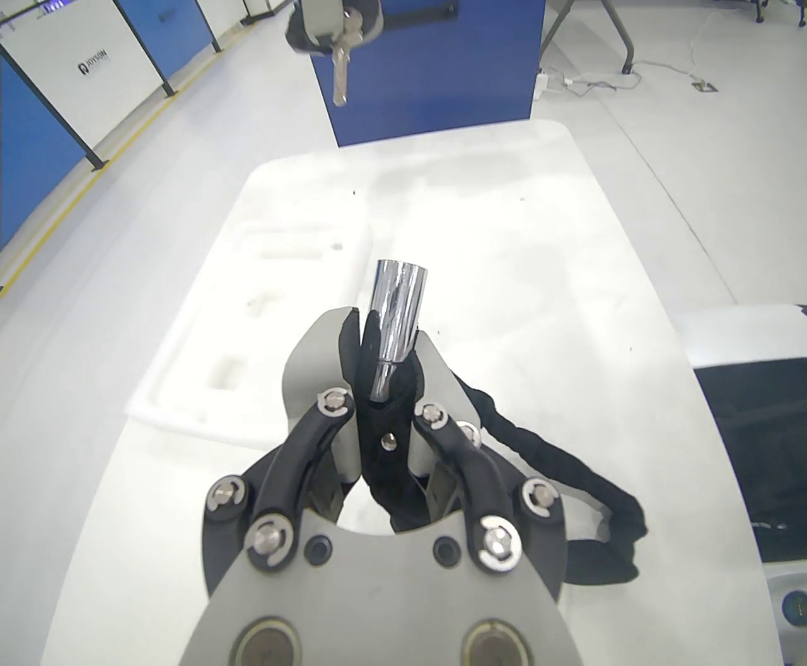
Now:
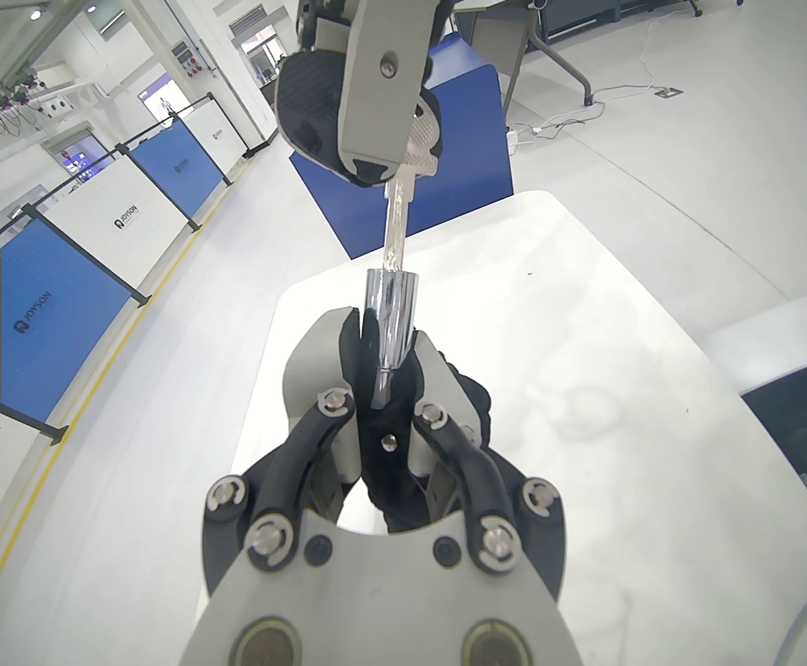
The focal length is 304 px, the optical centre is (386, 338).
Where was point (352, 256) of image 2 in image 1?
[341, 144]
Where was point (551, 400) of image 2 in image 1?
[510, 317]
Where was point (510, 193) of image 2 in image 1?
[526, 116]
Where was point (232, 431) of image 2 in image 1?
[181, 320]
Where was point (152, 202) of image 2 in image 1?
[125, 51]
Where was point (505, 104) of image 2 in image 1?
[544, 42]
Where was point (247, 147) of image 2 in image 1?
[248, 13]
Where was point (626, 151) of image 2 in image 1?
[646, 131]
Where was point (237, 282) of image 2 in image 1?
[208, 164]
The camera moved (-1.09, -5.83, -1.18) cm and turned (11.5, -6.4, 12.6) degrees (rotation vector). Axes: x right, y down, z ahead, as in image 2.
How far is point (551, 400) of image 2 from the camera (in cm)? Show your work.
Same point in image 1: (510, 317)
Lens distortion: small
Without the rotation = (510, 317) rotated by (-11.5, 6.4, -12.6) degrees = (550, 346)
Shift in y = 346 - 400 = -54 px
Pixels from centre = 346 - 338 = 8 px
Depth = (focal length * move down - pixels from centre * move ahead) / shift = (304 * (-5.83) - 8 * (-1.18)) / (-54) = (-1772.32 - (-9.44)) / (-54) = -1762.88 / (-54) = 32.6 cm
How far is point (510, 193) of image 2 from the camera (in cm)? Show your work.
Same point in image 1: (526, 116)
Lens distortion: too large to triangulate
Depth ~ 62.5 cm
